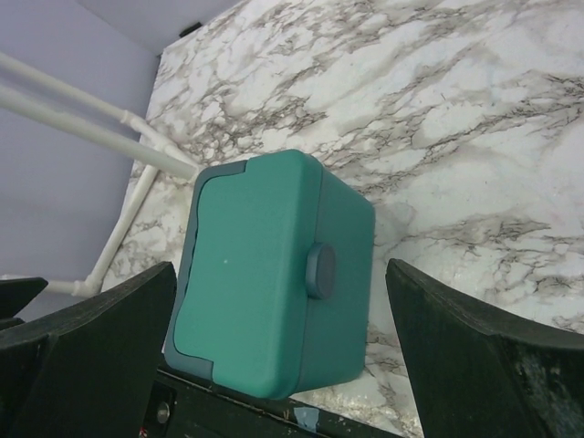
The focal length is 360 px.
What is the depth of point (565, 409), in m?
0.055
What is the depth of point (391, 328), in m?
0.378
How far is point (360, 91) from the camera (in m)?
0.488
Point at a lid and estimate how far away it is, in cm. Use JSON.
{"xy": [242, 314], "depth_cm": 30.2}
